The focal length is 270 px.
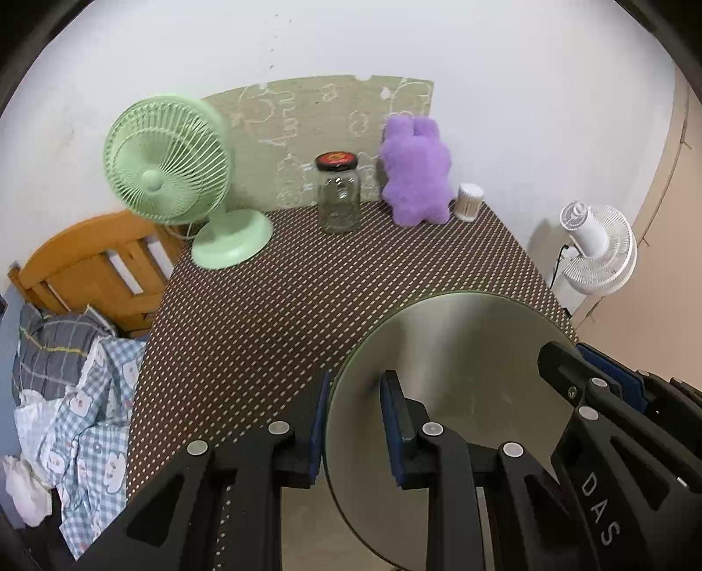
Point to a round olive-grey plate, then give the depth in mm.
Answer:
[460, 373], 127 mm

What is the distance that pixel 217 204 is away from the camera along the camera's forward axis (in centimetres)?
34.0

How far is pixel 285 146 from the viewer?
1.478 feet

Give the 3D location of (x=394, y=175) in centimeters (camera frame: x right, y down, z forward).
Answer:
(7.5, -23.7, 45.0)

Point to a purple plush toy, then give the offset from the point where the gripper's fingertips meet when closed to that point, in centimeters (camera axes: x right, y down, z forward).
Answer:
(416, 176), offset (11.3, -26.6, 30.5)

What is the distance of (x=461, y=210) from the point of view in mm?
513

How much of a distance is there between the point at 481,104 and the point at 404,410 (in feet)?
2.007

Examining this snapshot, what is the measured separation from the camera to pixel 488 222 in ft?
1.734

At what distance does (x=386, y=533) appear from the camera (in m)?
0.079

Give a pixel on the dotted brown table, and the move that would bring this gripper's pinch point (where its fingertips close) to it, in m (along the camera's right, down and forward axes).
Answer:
[307,299], offset (-0.067, -0.044, 0.260)

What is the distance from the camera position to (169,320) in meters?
0.365

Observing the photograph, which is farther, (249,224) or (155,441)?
(249,224)

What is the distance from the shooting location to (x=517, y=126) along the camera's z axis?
0.438 meters

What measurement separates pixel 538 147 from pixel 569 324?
460mm

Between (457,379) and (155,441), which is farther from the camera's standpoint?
(155,441)

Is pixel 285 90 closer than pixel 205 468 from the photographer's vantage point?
No

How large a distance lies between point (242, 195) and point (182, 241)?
179 millimetres

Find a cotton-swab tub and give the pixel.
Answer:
(469, 202)

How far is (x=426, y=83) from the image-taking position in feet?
1.221

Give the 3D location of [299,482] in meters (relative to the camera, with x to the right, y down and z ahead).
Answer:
(-0.015, 0.050, 0.064)

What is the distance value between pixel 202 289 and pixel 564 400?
1.576ft

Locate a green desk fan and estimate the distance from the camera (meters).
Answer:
(175, 176), 0.256 meters

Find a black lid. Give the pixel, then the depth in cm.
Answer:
[336,162], 38.7 cm
